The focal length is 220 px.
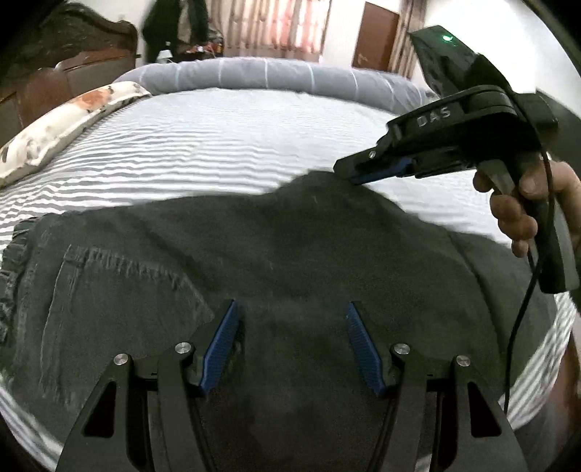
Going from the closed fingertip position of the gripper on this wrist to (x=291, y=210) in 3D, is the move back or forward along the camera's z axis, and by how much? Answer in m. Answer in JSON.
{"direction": "forward", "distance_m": 0.057}

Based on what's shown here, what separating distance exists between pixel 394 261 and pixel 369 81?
0.976 meters

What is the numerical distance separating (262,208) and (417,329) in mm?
153

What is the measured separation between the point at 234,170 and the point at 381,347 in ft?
0.746

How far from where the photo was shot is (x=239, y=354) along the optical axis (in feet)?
0.346

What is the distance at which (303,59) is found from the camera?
229.2 centimetres

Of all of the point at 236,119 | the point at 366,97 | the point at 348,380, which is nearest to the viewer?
the point at 348,380

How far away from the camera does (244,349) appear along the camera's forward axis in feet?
0.354

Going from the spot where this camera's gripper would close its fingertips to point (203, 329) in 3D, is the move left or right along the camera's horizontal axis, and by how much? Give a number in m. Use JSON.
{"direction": "left", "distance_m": 0.036}

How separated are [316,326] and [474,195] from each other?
1.460 feet

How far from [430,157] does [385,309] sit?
0.405 feet

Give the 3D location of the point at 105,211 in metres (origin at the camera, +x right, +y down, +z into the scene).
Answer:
(-0.158, -0.028, 0.141)

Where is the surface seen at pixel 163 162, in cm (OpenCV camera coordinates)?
(-16.0, -10.4, 23.6)

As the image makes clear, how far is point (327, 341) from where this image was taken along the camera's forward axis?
119 millimetres

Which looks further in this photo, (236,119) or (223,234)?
(236,119)

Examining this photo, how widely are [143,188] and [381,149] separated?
0.742 feet

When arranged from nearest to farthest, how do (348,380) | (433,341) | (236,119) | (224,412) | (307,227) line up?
(224,412), (348,380), (433,341), (307,227), (236,119)

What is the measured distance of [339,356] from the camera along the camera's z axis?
0.114 metres

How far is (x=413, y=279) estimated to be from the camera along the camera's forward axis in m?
0.161

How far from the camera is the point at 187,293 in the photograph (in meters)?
0.122

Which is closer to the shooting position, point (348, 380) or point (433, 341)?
point (348, 380)

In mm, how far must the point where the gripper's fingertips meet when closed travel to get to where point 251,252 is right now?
45

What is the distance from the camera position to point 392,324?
0.433 feet

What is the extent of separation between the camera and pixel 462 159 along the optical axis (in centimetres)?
12.6

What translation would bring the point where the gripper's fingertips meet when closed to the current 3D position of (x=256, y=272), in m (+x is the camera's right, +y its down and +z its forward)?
(-0.021, -0.017, 0.012)

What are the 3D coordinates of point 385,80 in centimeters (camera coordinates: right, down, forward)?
(44.2, -76.0, 75.6)
